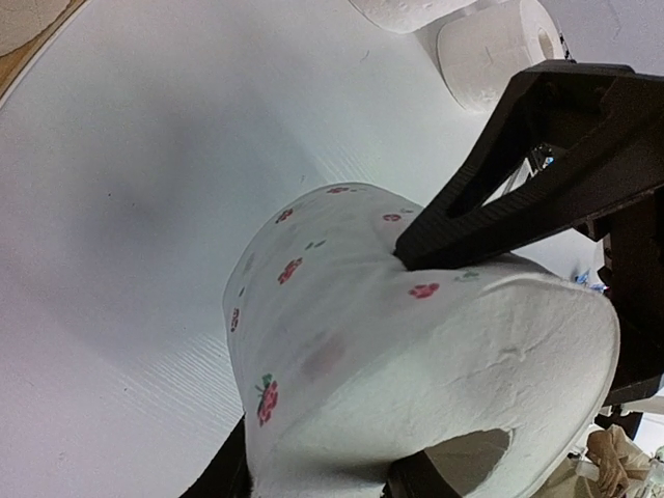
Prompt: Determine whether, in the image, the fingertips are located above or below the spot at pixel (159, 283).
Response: The fingertips appear below the spot at pixel (159, 283) in the image.

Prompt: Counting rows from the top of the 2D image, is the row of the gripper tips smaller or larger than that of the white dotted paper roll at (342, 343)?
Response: The row number is larger for the gripper tips.

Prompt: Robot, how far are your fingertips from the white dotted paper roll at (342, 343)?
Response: 0.047m away.

